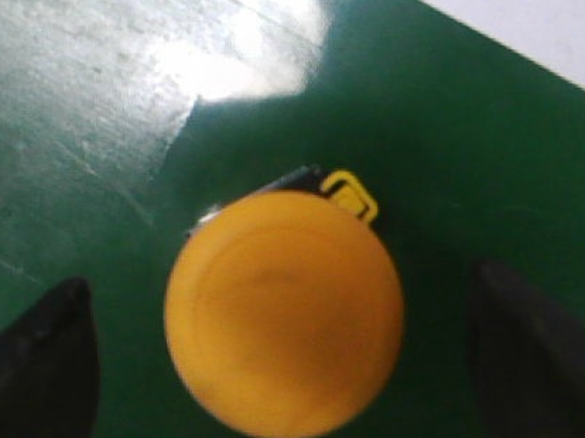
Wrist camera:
Q: What does the yellow cap at (286, 300) measure across? Give it in inches. Reply in plain English.
A: The yellow cap at (286, 300) is approximately 1.6 inches in width.
Q: camera to the yellow cap at (286, 300) distance pls
Give it in inches. Reply in plain English.
A: From the lens, the yellow cap at (286, 300) is about 4.5 inches away.
